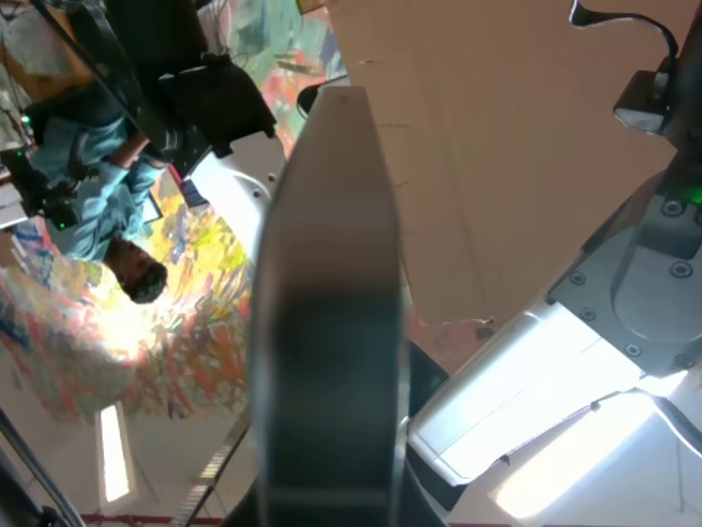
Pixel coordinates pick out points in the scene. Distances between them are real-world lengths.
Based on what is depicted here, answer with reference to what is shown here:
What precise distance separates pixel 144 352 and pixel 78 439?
36.31 inches

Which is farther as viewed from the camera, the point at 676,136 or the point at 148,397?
the point at 148,397

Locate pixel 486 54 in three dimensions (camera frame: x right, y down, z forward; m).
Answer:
(0.218, -0.336, 0.768)

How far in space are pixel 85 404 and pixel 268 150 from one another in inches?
151.38

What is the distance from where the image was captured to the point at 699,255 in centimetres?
16.2

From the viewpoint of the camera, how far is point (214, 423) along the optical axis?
10.439ft

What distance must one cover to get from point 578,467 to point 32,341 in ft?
11.60

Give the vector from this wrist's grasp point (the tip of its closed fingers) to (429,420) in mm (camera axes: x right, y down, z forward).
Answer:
(55, 70, 219)

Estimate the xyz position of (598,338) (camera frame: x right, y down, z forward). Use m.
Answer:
(0.108, 0.033, 0.208)

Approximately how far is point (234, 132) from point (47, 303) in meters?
3.41

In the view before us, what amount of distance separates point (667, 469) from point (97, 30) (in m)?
2.46

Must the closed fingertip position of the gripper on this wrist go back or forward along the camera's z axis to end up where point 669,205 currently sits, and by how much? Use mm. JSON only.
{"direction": "forward", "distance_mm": 69}

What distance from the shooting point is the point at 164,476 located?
307.0 cm

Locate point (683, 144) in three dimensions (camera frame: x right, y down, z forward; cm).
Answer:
(11.7, -4.2, 16.8)

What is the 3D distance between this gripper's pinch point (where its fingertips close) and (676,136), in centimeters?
16.1

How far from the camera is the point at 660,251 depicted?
0.17 m

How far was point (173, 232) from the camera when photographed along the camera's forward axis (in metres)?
2.61

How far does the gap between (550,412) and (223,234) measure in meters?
2.44

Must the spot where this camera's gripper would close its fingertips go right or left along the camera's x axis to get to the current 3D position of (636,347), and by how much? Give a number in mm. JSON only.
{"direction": "right", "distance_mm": 121}

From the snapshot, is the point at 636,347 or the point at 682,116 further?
the point at 636,347

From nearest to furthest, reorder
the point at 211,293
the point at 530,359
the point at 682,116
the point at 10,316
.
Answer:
the point at 682,116
the point at 530,359
the point at 211,293
the point at 10,316

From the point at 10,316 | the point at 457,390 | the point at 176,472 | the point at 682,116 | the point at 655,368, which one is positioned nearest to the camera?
the point at 682,116

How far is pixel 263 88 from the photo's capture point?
243.6 centimetres

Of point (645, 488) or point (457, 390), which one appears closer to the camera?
point (457, 390)

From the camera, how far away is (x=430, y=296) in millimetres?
1006

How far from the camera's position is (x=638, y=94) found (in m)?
0.18

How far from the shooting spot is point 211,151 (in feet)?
1.08
